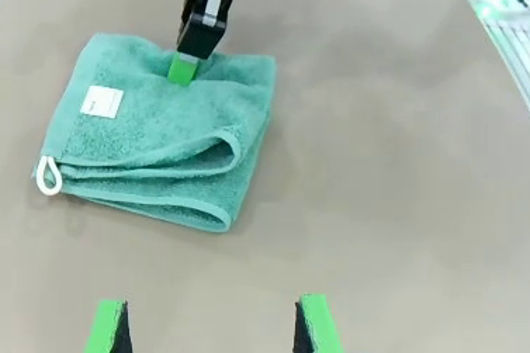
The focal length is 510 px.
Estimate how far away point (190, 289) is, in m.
0.362
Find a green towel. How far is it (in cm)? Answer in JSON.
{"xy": [175, 158], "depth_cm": 39.4}
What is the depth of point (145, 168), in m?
0.396
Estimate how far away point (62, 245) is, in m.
0.376
